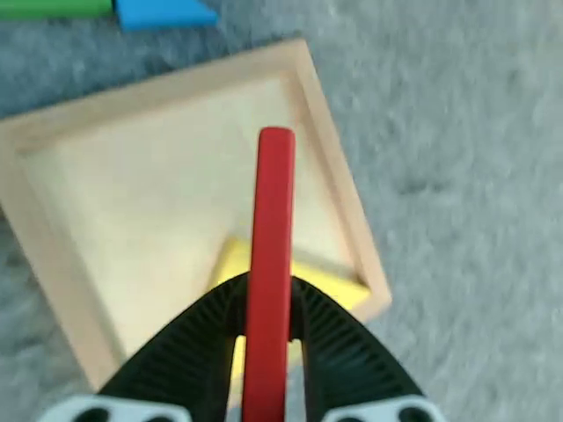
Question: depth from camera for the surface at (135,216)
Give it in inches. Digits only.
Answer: 5.6

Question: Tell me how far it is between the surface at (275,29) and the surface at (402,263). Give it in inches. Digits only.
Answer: 4.8

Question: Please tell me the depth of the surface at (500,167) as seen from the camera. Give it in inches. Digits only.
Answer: 8.7

